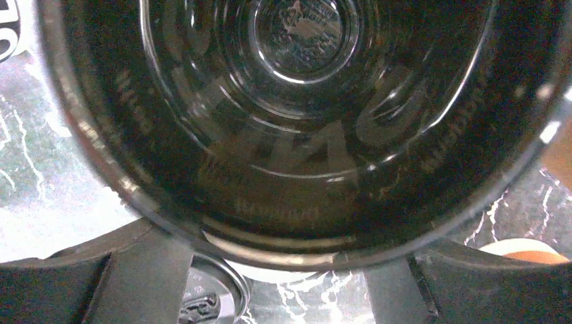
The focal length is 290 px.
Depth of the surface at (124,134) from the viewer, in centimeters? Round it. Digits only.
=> 6
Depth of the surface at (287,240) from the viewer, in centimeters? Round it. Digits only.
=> 7
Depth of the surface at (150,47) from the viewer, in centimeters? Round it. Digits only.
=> 8
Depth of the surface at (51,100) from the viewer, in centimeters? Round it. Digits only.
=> 17
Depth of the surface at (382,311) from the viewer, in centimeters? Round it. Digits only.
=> 11
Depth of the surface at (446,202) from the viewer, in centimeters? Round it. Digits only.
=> 6
